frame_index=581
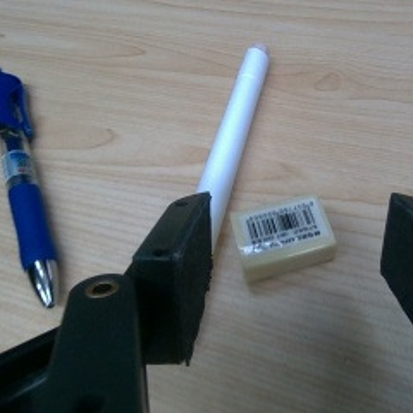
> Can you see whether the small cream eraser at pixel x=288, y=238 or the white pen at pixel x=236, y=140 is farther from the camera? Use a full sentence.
Comparing the white pen at pixel x=236, y=140 and the small cream eraser at pixel x=288, y=238, the more distant object is the white pen.
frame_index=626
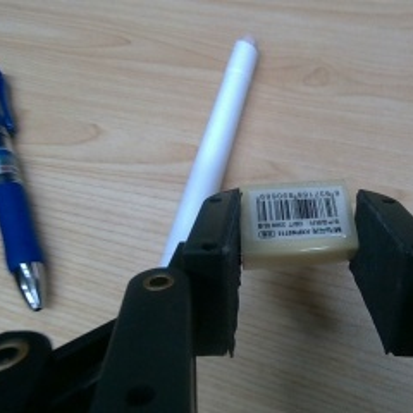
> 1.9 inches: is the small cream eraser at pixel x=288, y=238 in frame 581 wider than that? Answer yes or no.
no
